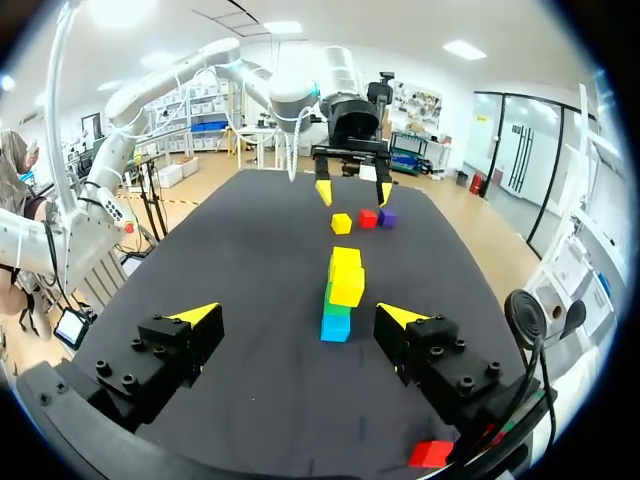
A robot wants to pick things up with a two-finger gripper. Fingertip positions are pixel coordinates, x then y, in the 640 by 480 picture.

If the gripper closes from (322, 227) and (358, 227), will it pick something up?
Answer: Yes

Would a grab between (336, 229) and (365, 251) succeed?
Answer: No

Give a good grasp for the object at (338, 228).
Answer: [[326, 228], [355, 226]]

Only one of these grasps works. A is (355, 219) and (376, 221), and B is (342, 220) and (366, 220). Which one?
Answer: A

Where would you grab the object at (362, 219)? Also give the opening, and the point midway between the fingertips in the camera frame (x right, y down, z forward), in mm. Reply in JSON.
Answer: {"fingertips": [[355, 221], [378, 222]], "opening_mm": 56, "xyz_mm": [135, -23, 457]}

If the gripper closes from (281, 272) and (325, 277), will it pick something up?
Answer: No

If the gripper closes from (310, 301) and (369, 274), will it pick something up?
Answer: Yes

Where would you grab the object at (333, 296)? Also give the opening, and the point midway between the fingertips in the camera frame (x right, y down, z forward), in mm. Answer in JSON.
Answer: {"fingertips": [[321, 283], [366, 288]], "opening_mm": 52, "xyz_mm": [42, 60, 230]}

